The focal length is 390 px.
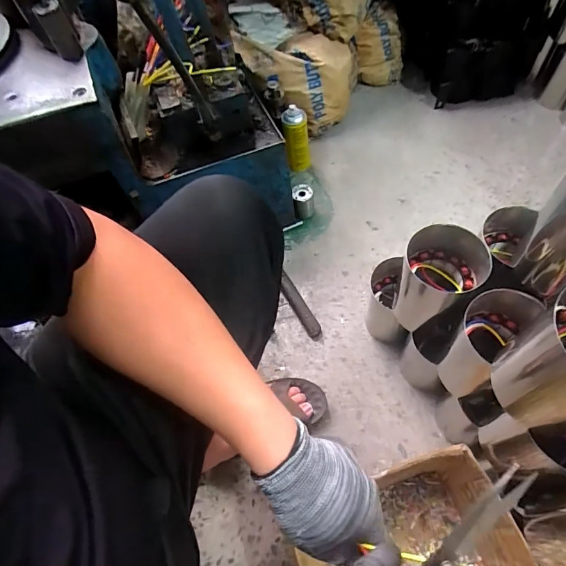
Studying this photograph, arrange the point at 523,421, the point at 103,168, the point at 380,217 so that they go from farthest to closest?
the point at 380,217, the point at 103,168, the point at 523,421

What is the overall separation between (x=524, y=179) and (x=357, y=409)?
780 millimetres

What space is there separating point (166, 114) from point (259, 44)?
0.51m

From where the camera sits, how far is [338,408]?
770mm

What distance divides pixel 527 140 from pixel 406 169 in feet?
1.24

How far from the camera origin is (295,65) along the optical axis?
1034 mm

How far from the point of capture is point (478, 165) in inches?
41.45

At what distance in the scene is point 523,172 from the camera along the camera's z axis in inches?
40.56

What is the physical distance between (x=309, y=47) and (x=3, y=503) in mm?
1141

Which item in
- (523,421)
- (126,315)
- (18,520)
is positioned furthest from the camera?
(523,421)

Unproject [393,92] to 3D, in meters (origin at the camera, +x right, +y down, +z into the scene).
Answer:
(0.364, -0.622, 1.258)

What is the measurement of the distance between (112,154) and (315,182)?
54.8 centimetres

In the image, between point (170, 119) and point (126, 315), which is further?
point (170, 119)

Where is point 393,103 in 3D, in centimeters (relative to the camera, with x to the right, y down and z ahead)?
(35.6, -57.3, 123.1)

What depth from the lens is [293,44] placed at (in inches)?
42.57

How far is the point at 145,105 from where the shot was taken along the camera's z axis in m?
0.77

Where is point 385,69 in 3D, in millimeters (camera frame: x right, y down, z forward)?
(330, -675, 1226)

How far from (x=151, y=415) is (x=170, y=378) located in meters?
0.11

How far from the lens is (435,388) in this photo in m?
0.75

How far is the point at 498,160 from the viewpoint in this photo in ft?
3.44

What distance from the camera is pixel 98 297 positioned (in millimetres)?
322

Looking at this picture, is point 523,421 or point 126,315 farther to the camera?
point 523,421

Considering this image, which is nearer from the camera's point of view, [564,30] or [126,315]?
[126,315]
